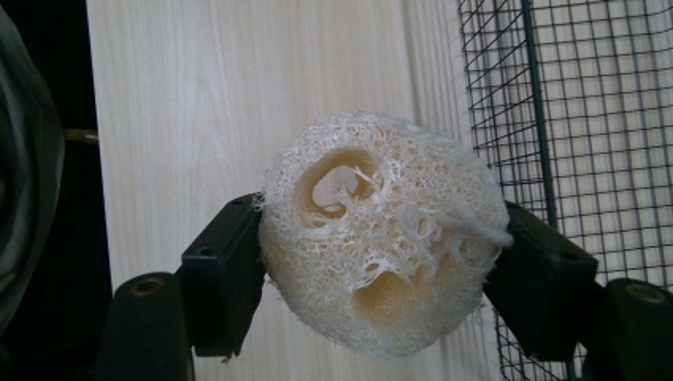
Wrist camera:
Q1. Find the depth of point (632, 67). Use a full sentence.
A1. The range from the camera to point (632, 67) is 234mm.

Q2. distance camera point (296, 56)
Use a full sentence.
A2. In camera coordinates, point (296, 56) has a depth of 231mm.

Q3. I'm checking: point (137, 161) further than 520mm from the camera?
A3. no

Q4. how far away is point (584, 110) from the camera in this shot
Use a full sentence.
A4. Point (584, 110) sits 232mm from the camera.

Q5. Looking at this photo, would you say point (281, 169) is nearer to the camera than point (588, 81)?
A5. yes

